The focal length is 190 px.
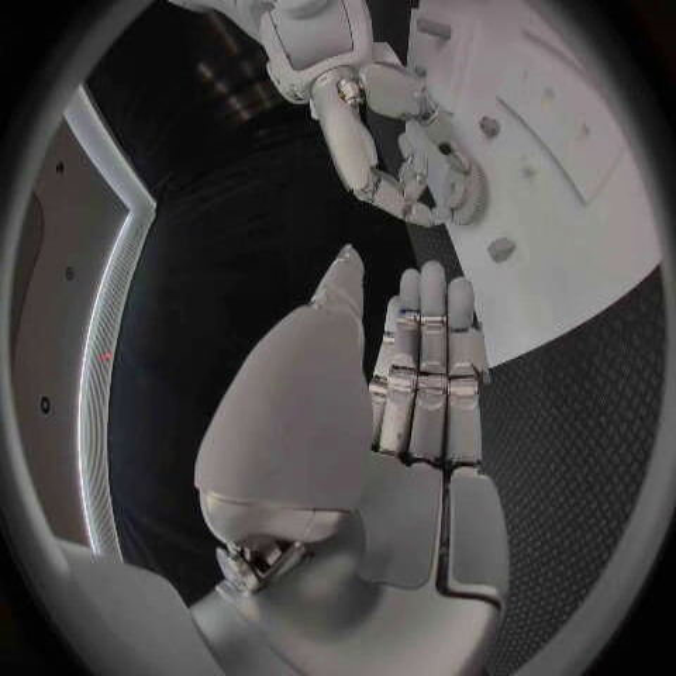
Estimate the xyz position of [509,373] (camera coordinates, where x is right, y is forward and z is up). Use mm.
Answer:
(181, 160, -30)

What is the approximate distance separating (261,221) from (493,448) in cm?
113.1

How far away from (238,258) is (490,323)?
100.2cm

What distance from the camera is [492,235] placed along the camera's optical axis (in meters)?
0.156

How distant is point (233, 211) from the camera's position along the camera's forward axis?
96.9cm

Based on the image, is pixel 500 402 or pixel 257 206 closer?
pixel 500 402

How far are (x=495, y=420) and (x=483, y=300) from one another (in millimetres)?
117

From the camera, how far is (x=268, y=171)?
1045 mm

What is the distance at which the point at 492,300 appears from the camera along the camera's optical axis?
17.6cm

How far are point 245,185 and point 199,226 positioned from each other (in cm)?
37.6

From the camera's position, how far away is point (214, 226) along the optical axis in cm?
95.7

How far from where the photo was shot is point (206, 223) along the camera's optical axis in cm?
97.9

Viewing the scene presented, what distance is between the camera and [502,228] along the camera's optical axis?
14.1cm

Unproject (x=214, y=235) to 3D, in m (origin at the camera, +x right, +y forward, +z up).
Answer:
(-0.740, 0.931, 0.485)

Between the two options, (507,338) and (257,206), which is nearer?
(507,338)

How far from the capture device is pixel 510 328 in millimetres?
153

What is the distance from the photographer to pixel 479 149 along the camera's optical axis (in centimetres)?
13.5

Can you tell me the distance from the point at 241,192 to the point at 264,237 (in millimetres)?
460

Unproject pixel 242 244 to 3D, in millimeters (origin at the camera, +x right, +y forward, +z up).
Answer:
(-505, 878, 391)

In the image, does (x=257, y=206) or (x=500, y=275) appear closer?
(x=500, y=275)

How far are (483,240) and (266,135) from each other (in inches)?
69.90
